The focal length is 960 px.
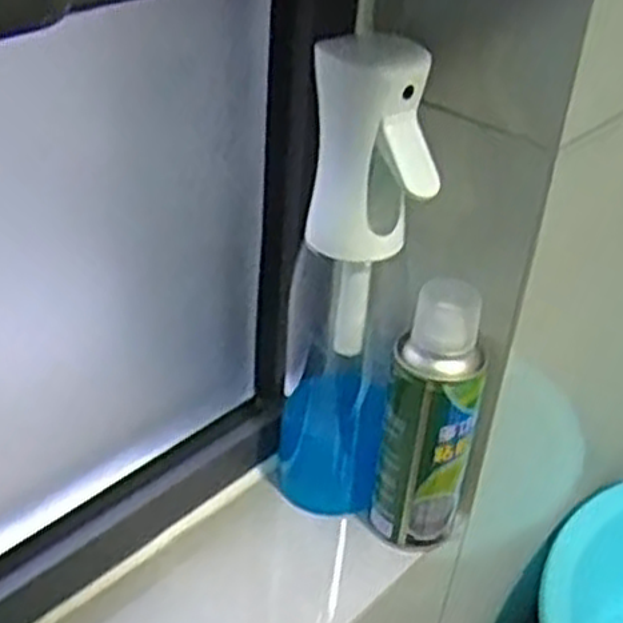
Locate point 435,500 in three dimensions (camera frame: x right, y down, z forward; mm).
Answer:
(71, 109, 544)

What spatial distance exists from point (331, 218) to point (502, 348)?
0.124 metres

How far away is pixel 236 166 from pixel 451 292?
0.141 metres

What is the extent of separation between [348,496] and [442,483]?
2.80 inches

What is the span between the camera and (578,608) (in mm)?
814

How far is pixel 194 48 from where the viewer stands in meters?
0.495

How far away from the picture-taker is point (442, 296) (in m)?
0.489

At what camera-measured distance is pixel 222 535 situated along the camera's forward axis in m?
0.576

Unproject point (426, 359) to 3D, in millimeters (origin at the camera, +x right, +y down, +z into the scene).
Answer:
(60, 25, 504)

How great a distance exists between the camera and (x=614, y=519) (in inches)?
31.57

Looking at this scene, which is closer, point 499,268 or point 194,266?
point 499,268

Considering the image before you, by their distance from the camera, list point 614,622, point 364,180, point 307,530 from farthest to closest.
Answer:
point 614,622
point 307,530
point 364,180

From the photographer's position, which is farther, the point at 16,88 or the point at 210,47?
the point at 16,88

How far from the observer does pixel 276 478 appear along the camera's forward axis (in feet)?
1.965

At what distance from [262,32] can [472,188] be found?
130 millimetres

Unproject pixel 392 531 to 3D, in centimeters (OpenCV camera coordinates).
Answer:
(4.8, 13.0, 55.7)

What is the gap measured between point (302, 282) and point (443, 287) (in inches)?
3.15

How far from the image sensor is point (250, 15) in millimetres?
467

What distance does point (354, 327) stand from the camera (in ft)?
1.724

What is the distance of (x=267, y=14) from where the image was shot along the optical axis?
0.462 m

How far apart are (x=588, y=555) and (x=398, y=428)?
363mm

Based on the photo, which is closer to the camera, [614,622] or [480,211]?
[480,211]

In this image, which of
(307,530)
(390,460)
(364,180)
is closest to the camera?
(364,180)
